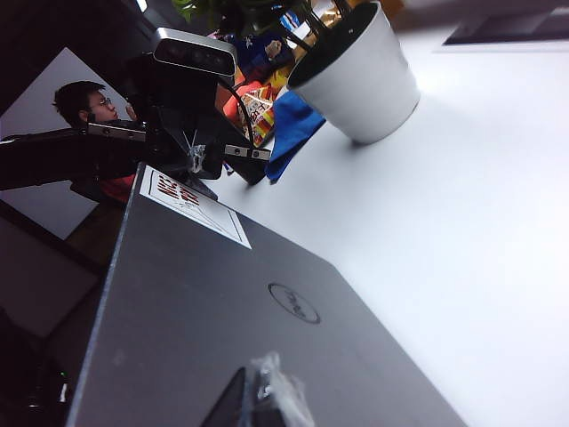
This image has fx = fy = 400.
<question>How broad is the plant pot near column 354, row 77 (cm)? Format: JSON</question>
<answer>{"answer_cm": 15.6}</answer>
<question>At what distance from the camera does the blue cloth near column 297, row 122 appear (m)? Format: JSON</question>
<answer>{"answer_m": 0.855}</answer>
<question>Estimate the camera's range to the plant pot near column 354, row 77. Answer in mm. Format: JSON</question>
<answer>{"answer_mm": 503}</answer>
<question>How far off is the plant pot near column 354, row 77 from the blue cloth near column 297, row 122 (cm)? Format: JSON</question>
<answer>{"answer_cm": 35.8}</answer>
